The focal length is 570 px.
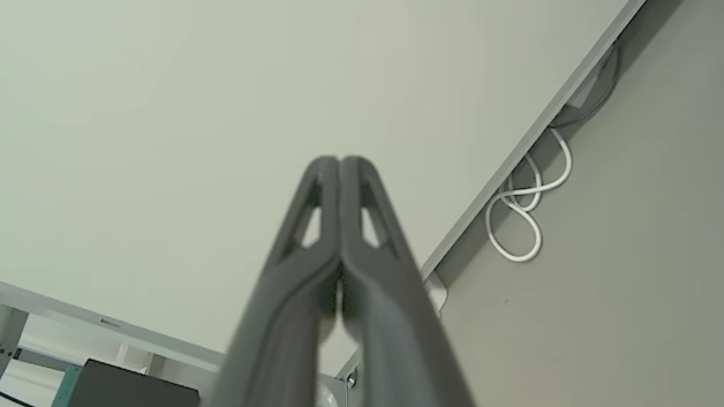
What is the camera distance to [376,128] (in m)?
0.801

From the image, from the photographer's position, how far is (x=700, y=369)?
0.573 meters

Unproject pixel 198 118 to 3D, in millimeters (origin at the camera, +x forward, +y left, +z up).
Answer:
(765, 227, 117)

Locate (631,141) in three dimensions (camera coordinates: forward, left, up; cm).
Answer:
(75.5, -35.7, 8.3)

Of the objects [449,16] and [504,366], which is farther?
[504,366]

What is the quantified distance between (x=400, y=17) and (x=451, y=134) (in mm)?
193

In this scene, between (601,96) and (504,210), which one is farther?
(504,210)

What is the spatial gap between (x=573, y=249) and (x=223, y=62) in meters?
0.532

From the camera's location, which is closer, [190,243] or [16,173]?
[16,173]

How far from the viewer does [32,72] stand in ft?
2.305

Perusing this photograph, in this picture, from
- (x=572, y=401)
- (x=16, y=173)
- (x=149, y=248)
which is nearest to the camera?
(x=572, y=401)

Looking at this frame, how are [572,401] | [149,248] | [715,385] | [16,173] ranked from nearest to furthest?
[715,385]
[572,401]
[16,173]
[149,248]

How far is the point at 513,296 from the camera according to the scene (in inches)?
33.94

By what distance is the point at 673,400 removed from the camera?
58.6 centimetres

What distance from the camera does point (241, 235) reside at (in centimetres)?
89.3

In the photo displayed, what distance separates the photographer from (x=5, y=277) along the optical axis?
89.9 centimetres

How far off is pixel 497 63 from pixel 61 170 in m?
0.632

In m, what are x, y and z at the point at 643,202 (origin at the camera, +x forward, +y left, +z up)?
(0.702, -0.344, 0.002)

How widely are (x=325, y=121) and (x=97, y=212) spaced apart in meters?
0.375

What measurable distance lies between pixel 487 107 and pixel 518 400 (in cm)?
39.6

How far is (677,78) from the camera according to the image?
2.356 ft

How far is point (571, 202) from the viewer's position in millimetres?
815

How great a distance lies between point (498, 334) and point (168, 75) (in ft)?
1.960
